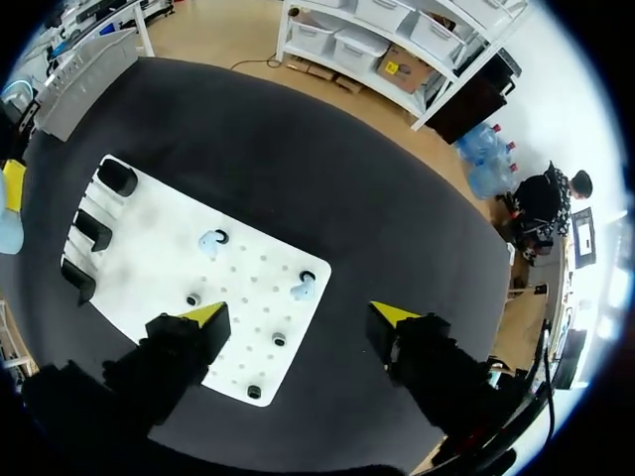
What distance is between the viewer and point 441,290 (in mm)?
212

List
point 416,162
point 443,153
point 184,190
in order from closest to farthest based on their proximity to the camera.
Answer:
point 184,190 < point 416,162 < point 443,153

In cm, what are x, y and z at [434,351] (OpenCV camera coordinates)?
(4.3, 4.0, 5.1)

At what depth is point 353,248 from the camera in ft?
0.658

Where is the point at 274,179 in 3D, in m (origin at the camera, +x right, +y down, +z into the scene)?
(-0.030, -0.050, 0.199)

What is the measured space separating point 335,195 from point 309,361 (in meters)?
0.165

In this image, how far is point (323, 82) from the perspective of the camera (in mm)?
1217

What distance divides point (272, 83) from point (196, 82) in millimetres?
108

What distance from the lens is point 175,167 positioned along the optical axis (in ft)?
0.598

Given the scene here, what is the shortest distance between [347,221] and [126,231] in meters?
0.224

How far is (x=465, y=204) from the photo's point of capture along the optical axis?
250 millimetres

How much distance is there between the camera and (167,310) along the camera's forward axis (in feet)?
0.485

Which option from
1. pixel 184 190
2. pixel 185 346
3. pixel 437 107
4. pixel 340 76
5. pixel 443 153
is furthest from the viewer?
pixel 443 153

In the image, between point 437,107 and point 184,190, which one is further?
point 437,107

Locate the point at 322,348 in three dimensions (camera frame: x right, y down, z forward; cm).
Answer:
(1.7, 11.0, 17.5)

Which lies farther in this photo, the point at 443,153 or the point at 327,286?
the point at 443,153

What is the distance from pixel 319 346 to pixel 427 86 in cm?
200.2

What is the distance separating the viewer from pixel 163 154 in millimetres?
182

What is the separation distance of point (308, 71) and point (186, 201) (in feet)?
5.029

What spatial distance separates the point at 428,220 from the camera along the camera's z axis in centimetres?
22.6

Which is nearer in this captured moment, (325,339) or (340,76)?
(325,339)

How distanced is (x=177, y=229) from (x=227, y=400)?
0.566 feet

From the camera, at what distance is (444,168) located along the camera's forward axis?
4.147ft
